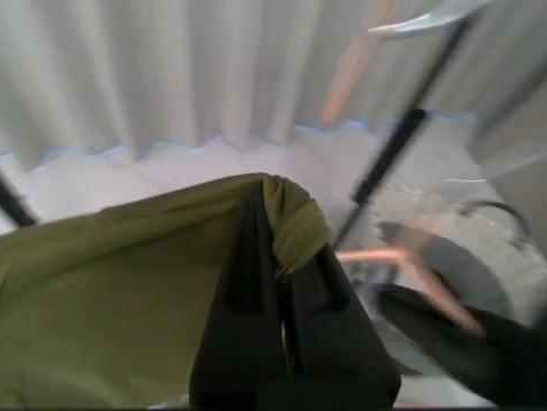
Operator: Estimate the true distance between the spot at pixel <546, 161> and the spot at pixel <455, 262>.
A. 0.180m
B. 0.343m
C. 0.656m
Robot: C
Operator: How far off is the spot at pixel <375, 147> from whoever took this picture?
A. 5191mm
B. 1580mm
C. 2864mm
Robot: B
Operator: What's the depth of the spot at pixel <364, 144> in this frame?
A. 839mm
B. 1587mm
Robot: B
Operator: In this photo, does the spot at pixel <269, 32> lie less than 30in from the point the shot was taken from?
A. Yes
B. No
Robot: B
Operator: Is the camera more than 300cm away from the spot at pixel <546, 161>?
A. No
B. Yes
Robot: A
